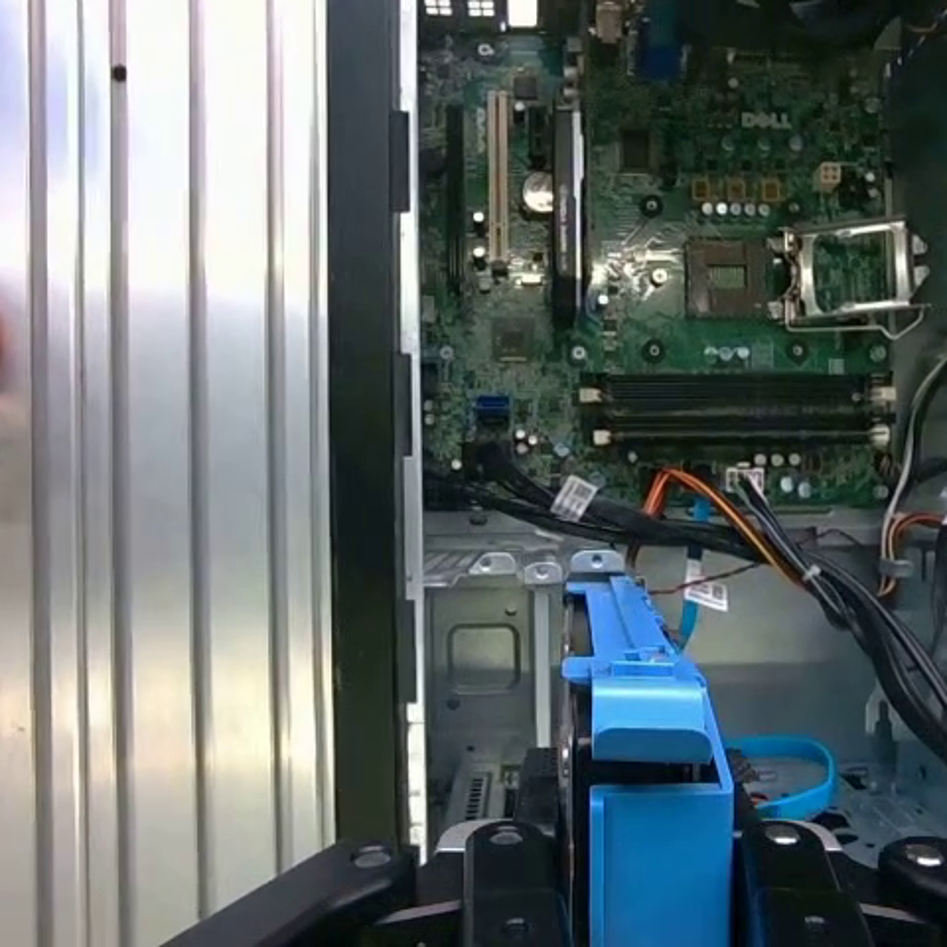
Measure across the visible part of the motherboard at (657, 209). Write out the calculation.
Actual size ≈ 21.2 cm
Endpoints: (657, 38), (657, 468)
Size in pixels = 468 - 38 = 430 px
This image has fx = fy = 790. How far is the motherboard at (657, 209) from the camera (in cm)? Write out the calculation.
Distance from the camera = focal length × actual size / size in pixels = 790 × 21.2 / 430 = 38.9 cm
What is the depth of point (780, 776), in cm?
39.9
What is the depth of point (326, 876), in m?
0.105
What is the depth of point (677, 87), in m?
0.404
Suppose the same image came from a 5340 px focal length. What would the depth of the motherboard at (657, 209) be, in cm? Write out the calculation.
Distance from the camera = focal length × actual size / size in pixels = 5340 × 21.2 / 430 = 263.3 cm
